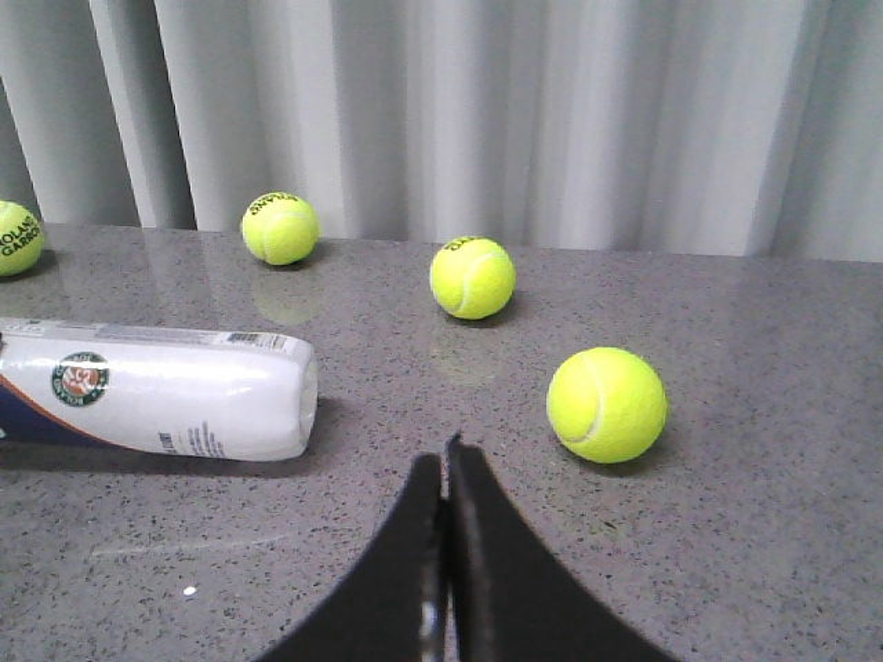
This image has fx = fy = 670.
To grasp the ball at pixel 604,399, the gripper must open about 66 mm.
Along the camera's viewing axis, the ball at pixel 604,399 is 365 mm out.
